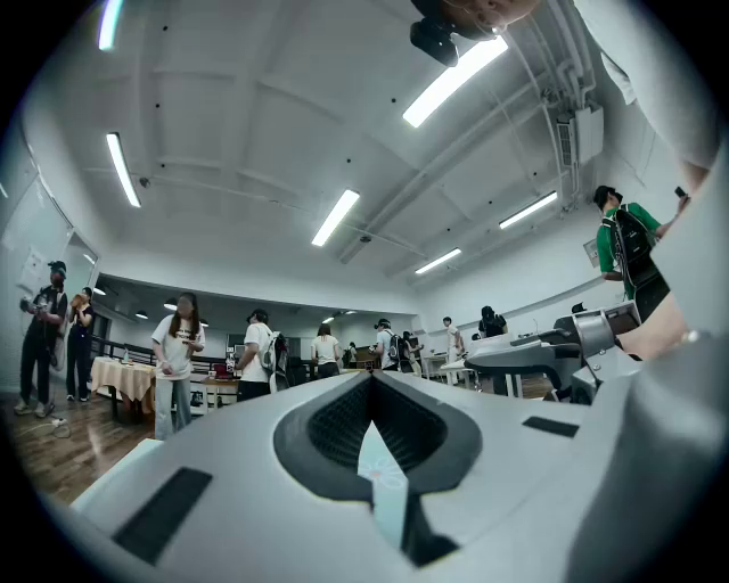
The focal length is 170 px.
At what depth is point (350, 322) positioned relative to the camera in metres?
6.632

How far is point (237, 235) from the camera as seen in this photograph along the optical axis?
2.925 metres

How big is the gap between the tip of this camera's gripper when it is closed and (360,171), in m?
2.960

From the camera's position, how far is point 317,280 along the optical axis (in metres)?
3.733

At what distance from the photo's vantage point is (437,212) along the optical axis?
3237 millimetres

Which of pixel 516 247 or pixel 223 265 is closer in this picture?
pixel 223 265

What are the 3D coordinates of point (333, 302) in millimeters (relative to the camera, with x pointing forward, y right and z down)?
(3801, -772, 318)

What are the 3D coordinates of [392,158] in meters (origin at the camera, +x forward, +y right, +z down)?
(2.218, 0.372, -1.950)

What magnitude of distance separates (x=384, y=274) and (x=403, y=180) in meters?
2.822

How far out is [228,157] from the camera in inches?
68.78

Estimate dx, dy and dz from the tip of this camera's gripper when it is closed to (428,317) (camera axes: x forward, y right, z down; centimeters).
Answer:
(499.7, 188.3, 84.4)

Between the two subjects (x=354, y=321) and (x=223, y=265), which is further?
(x=354, y=321)

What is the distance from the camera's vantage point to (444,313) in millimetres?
4753

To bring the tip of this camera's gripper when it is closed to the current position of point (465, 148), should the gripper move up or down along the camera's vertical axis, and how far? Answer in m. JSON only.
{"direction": "up", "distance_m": 2.163}

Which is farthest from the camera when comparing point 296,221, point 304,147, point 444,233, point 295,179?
point 444,233

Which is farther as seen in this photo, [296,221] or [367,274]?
[367,274]

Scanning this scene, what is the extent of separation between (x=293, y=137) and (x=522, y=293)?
5.432 metres

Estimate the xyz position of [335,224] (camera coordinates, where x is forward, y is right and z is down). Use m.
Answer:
(2.341, -0.457, -0.902)

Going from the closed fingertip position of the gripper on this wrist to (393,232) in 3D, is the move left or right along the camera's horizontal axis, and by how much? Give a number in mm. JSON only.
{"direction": "right", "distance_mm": 566}

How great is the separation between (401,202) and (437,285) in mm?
3037

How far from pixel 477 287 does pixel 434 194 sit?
2.798m

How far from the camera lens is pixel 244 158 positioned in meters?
1.857

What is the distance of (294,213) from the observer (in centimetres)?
296.5

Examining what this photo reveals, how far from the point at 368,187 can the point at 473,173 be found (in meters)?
1.864

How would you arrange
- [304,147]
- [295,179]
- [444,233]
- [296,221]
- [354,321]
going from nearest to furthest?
[304,147] → [295,179] → [296,221] → [444,233] → [354,321]

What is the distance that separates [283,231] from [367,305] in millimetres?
2620

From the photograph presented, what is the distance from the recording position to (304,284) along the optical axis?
3539 millimetres
